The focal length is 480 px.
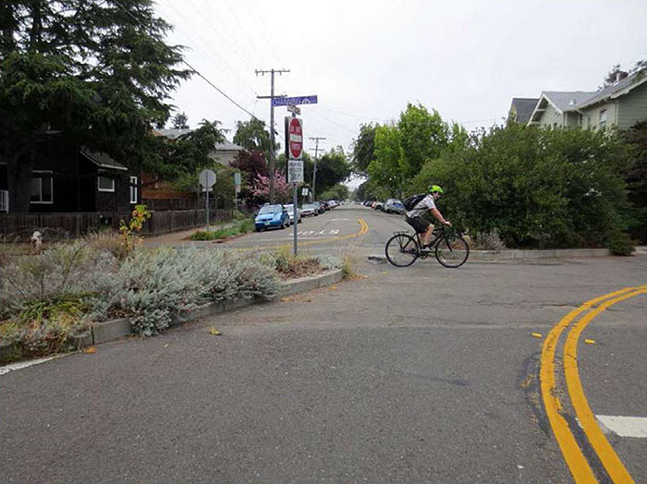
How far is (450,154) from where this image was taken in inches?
607

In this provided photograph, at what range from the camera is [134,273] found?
6.08m

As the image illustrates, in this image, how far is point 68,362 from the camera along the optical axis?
466cm

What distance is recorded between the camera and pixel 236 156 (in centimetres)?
5100

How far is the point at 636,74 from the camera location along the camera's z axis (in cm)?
1036

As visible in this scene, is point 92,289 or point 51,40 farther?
point 51,40

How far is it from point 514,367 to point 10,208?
22869mm

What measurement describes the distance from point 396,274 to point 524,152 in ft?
20.7

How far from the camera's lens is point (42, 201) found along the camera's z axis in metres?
24.7

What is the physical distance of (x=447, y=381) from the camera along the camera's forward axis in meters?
4.21

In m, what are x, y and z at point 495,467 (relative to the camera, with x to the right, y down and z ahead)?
(1.02, 1.34, 2.87)

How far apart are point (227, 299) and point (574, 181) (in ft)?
36.9

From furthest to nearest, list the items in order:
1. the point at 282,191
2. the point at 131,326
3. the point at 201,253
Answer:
the point at 282,191
the point at 201,253
the point at 131,326

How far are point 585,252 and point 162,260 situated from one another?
12.0 meters

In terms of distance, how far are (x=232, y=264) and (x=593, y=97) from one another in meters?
29.7

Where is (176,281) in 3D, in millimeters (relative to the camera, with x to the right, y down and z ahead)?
(-1840, 490, 6047)

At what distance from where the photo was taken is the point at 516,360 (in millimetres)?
4746

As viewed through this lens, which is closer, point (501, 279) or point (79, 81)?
point (501, 279)

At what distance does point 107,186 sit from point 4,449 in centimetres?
2665

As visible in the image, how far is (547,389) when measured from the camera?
159 inches

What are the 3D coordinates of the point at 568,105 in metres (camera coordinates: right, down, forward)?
(16.27, -9.04, 32.12)

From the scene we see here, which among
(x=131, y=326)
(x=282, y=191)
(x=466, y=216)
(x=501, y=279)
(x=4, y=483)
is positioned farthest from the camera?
(x=282, y=191)
